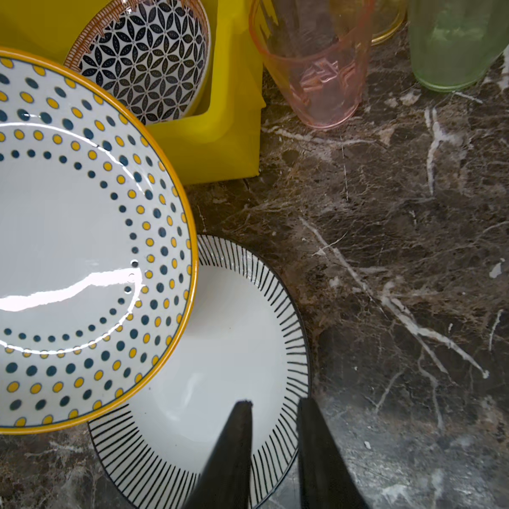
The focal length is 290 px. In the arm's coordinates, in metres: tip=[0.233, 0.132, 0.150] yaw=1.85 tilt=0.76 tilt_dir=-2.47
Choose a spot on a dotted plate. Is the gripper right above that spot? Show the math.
Dotted plate: at (33, 258)
Where the gripper would land: (333, 360)
Error right in the image ~ -0.174 m
Error up in the image ~ 0.065 m
Image right, in the arm's axes = (cos(yaw), sin(yaw)) = (cos(1.85), sin(1.85)) = (-0.276, 0.961)
Image up, in the arm's axes = (-sin(yaw), cos(yaw)) = (-0.961, -0.276)
Move = error right * image right + error up * image up = -0.174 * (-0.276, 0.961) + 0.065 * (-0.961, -0.276) = (-0.014, -0.185) m
Target = tip + move = (0.233, 0.132) + (-0.014, -0.185) = (0.219, -0.053) m
Distance to move = sqrt((-0.014)**2 + (-0.185)**2) = 0.186 m
Lined up (within 0.02 m)? 0.186 >= 0.02, so no
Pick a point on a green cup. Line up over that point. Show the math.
Green cup: at (460, 32)
Where the gripper would land: (333, 360)
Error right in the image ~ 0.096 m
Error up in the image ~ 0.191 m
Image right, in the arm's axes = (cos(yaw), sin(yaw)) = (cos(1.85), sin(1.85)) = (-0.276, 0.961)
Image up, in the arm's axes = (-sin(yaw), cos(yaw)) = (-0.961, -0.276)
Move = error right * image right + error up * image up = 0.096 * (-0.276, 0.961) + 0.191 * (-0.961, -0.276) = (-0.210, 0.040) m
Target = tip + move = (0.233, 0.132) + (-0.210, 0.040) = (0.023, 0.172) m
Distance to move = sqrt((-0.210)**2 + 0.040**2) = 0.214 m
Lined up before the move (within 0.02 m)? 0.214 >= 0.02, so no
